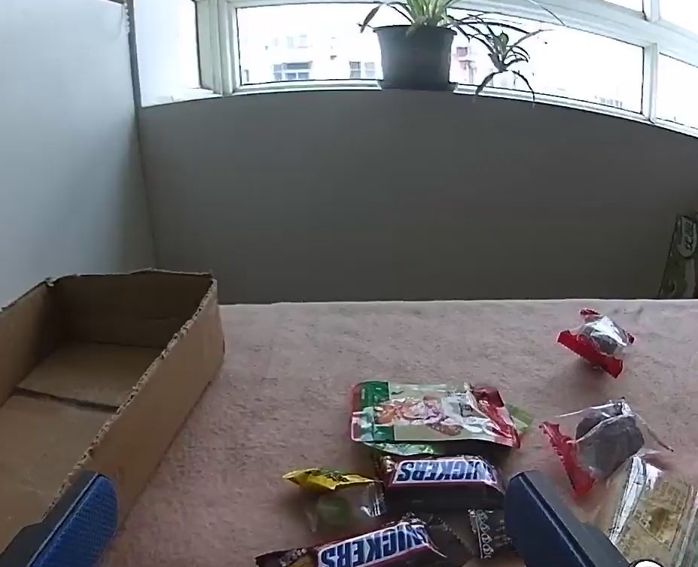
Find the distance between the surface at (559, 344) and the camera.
The depth is 35.3 cm.
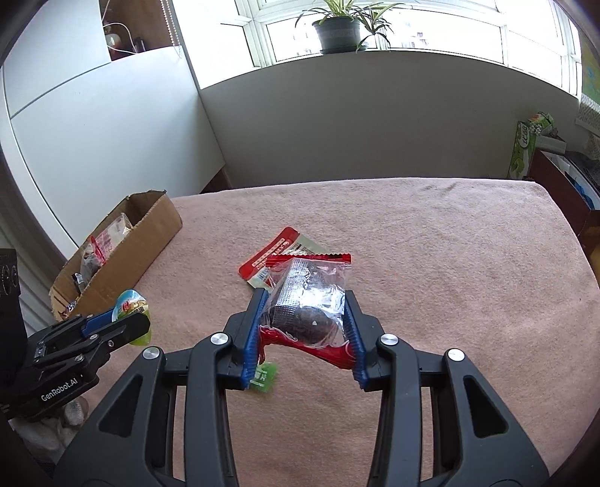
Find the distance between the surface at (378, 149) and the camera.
The depth is 68.1 cm.
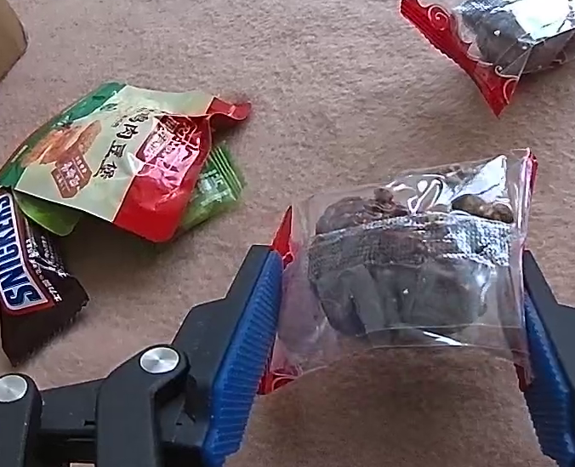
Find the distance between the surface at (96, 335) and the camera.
The depth is 16.8 cm.
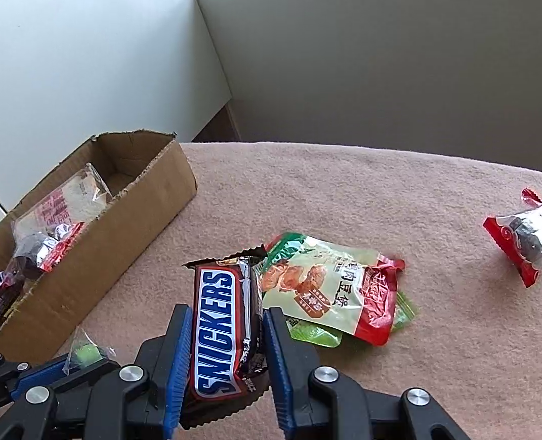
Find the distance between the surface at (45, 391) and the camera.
The depth is 5.6 cm.
